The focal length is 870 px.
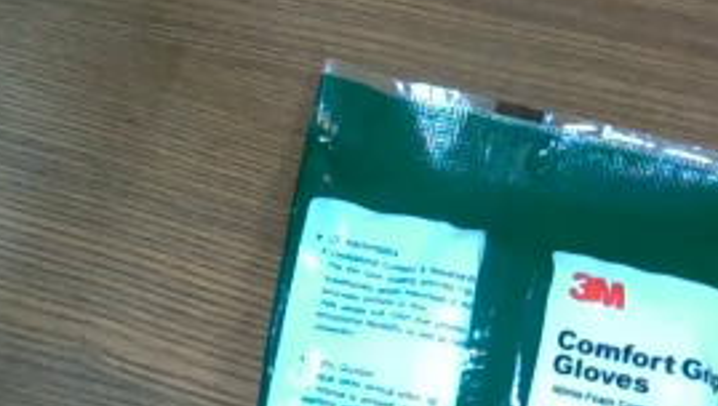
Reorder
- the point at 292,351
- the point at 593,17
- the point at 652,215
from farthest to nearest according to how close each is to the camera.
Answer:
the point at 593,17 → the point at 652,215 → the point at 292,351

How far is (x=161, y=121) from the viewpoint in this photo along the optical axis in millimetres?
267

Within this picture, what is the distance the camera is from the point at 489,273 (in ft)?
0.848

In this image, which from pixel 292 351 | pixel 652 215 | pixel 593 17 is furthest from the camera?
pixel 593 17

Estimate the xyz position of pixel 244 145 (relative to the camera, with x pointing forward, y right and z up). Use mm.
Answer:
(270, -37, 18)

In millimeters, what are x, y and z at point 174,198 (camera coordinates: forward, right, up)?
(263, -57, 1)

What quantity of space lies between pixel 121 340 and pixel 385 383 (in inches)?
3.05

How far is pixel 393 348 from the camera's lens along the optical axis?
0.820ft

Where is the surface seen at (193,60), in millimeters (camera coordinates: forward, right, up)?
(273, -53, 46)

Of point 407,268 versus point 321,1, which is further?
point 321,1

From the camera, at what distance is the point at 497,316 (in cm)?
25.6

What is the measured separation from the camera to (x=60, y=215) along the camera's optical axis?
10.04 inches

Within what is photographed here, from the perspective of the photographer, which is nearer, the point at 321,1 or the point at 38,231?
the point at 38,231

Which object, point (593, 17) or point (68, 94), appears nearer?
point (68, 94)

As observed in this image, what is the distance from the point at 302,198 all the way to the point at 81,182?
68 mm

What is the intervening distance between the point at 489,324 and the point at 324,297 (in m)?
0.047

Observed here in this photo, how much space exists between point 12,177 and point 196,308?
0.070 m

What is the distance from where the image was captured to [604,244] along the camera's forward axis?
267 mm

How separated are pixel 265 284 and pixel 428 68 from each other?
0.289 ft

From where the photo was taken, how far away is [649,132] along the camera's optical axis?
295mm

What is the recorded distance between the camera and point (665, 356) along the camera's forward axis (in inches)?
10.32

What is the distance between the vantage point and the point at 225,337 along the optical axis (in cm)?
25.8

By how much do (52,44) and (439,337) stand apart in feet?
0.490
